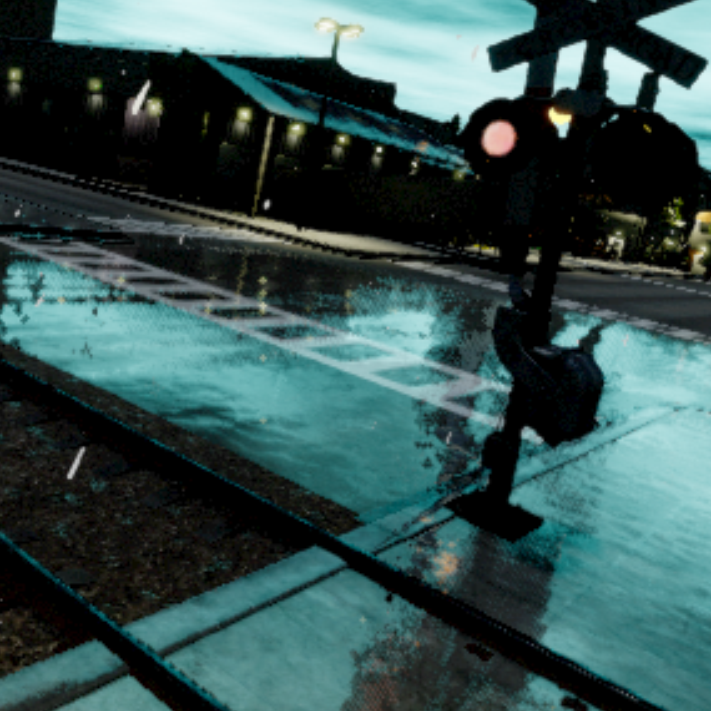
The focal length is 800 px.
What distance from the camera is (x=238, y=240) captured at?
3037 cm

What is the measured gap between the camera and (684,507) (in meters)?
9.41

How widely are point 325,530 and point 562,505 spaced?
3188 mm

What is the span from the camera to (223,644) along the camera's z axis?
492 cm

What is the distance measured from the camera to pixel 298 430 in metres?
9.85

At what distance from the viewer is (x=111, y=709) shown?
4.18 meters

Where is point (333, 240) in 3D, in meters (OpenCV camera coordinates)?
(-1.13, -5.40, 36.31)

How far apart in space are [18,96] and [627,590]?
52931 mm

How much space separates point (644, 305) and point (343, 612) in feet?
118

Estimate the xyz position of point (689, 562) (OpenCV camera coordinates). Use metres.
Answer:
(2.96, 1.79, 7.88)

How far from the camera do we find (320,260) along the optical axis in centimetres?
2929

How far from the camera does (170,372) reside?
11.0 metres

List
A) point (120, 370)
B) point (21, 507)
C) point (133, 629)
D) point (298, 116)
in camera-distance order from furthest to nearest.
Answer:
point (298, 116)
point (120, 370)
point (21, 507)
point (133, 629)

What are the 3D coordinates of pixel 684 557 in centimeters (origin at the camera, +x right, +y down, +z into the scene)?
(296, 177, 797)

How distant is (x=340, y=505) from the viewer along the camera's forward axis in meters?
7.87

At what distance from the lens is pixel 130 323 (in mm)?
13344

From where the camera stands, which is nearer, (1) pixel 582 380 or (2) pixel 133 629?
(2) pixel 133 629

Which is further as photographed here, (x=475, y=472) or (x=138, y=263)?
(x=138, y=263)

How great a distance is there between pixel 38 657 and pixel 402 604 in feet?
8.03

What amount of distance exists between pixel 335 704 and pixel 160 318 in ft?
34.3

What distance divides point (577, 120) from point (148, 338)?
7.92 metres

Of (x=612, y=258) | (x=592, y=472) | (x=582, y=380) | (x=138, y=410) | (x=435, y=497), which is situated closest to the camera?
(x=582, y=380)

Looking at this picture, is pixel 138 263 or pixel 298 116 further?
pixel 298 116
